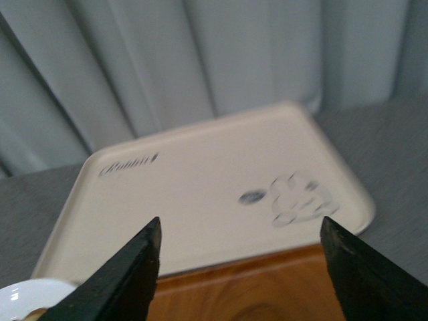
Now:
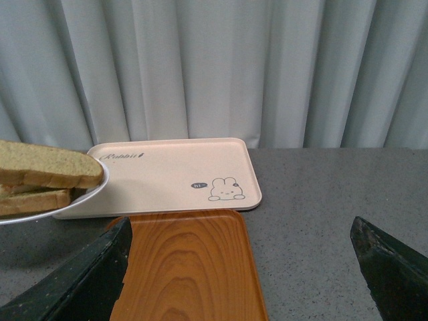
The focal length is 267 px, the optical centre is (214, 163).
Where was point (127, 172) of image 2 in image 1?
[139, 192]
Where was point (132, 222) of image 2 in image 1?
[160, 293]
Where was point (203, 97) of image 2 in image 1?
[228, 52]
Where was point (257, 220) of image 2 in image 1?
hidden
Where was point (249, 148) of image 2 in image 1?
[308, 115]
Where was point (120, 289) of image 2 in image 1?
on the gripper
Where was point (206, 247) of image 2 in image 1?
out of view
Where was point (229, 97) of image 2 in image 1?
[268, 41]
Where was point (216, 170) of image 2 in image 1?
[272, 164]
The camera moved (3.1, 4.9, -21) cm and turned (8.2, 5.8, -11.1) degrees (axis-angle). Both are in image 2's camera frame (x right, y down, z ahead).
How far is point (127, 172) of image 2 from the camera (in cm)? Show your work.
Match in image 1: (139, 192)
Lens distortion: small
Corrected for the turn = (139, 192) rotated by (-8.2, -5.8, 11.1) degrees = (99, 214)
Shift in y = 214 − 172 = 42 px
Pixels from centre = 214 − 163 = 51 px
Depth = (focal length × move down − pixels from centre × move ahead) / shift = (267 × 4.9 − 51 × (-21)) / 42 = (1308.3 − (-1071)) / 42 = 2379.3 / 42 = 56.7 cm
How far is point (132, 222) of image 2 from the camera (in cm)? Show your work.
Match in image 1: (160, 293)
Lens distortion: small
Corrected for the turn = (160, 293) rotated by (-8.2, -5.8, 11.1) degrees = (94, 332)
Shift in y = 332 − 222 = 110 px
Pixels from centre = 332 − 163 = 169 px
Depth = (focal length × move down − pixels from centre × move ahead) / shift = (267 × 4.9 − 169 × (-21)) / 110 = (1308.3 − (-3549)) / 110 = 4857.3 / 110 = 44.2 cm
